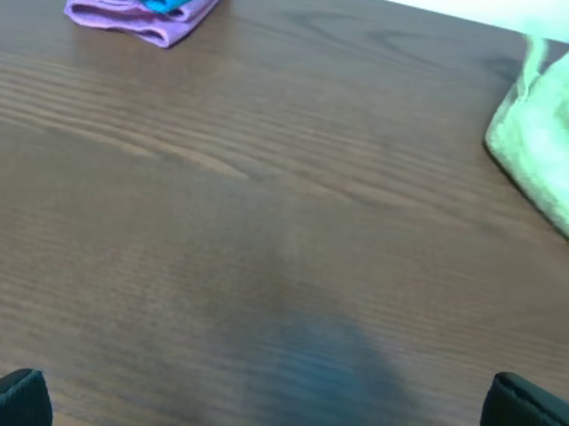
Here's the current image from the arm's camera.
Q1. Need to align with the purple cloth near column 99, row 9: what's my horizontal and vertical correction? Reply in plain English.
A1. Needs 14.2 cm left and 6.4 cm up to point at the purple cloth near column 99, row 9.

Q2. Along the approach direction, how far must the gripper still advance to reach the purple cloth near column 99, row 9? Reply in plain English.
A2. I'd say 37.8 cm.

